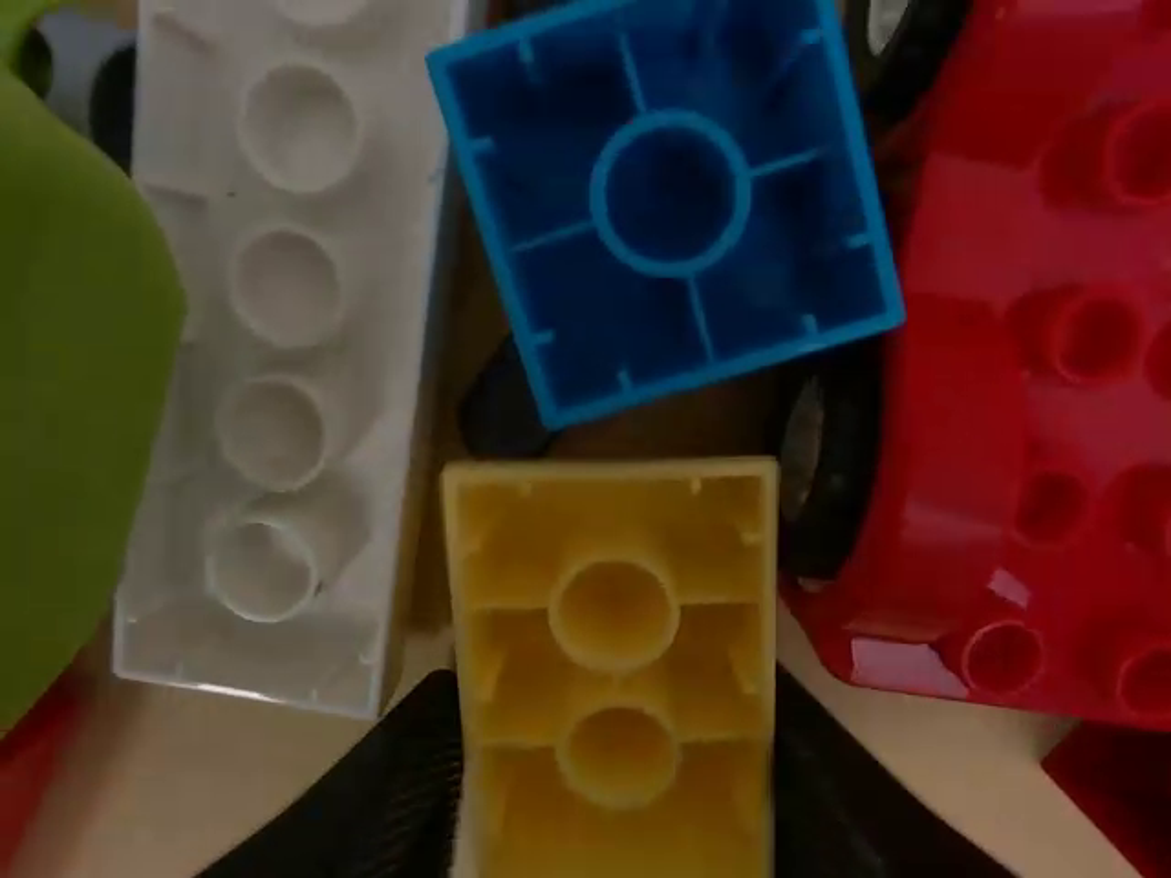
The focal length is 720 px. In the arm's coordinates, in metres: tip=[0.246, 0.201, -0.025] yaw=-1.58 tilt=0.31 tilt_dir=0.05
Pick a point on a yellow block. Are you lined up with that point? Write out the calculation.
Yellow block: pixel (617, 650)
Where the gripper would land: (604, 705)
Gap right in the image ≈ 0.002 m
Gap up in the image ≈ 0.018 m
Image right, in the arm's axes = (cos(yaw), sin(yaw)) = (cos(-1.58), sin(-1.58)) = (-0.009, -1.000)
Image up, in the arm's axes = (-sin(yaw), cos(yaw)) = (1.000, -0.009)
Move = gap right * image right + gap up * image up = 0.002 * (-0.009, -1.000) + 0.018 * (1.000, -0.009) = (0.018, -0.002) m
Target = tip + move = (0.246, 0.201) + (0.018, -0.002) = (0.264, 0.199) m
Distance to move = sqrt(0.018^2 + (-0.002)^2) = 0.018 m
Lined up (within 0.02 m)? 0.018 < 0.02, so yes
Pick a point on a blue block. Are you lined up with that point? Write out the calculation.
Blue block: pixel (668, 192)
Where the gripper would land: (604, 705)
Gap right in the image ≈ 0.006 m
Gap up in the image ≈ 0.061 m
Image right, in the arm's axes = (cos(yaw), sin(yaw)) = (cos(-1.58), sin(-1.58)) = (-0.009, -1.000)
Image up, in the arm's axes = (-sin(yaw), cos(yaw)) = (1.000, -0.009)
Move = gap right * image right + gap up * image up = 0.006 * (-0.009, -1.000) + 0.061 * (1.000, -0.009) = (0.061, -0.007) m
Target = tip + move = (0.246, 0.201) + (0.061, -0.007) = (0.307, 0.194) m
Distance to move = sqrt(0.061^2 + (-0.007)^2) = 0.061 m
Lined up (within 0.02 m)? 0.061 >= 0.02, so no
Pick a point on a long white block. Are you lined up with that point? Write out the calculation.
Long white block: pixel (284, 385)
Where the gripper would land: (604, 705)
Gap right in the image ≈ -0.035 m
Gap up in the image ≈ 0.044 m
Image right, in the arm's axes = (cos(yaw), sin(yaw)) = (cos(-1.58), sin(-1.58)) = (-0.009, -1.000)
Image up, in the arm's axes = (-sin(yaw), cos(yaw)) = (1.000, -0.009)
Move = gap right * image right + gap up * image up = -0.035 * (-0.009, -1.000) + 0.044 * (1.000, -0.009) = (0.044, 0.035) m
Target = tip + move = (0.246, 0.201) + (0.044, 0.035) = (0.290, 0.236) m
Distance to move = sqrt(0.044^2 + 0.035^2) = 0.056 m
Lined up (within 0.02 m)? 0.056 >= 0.02, so no
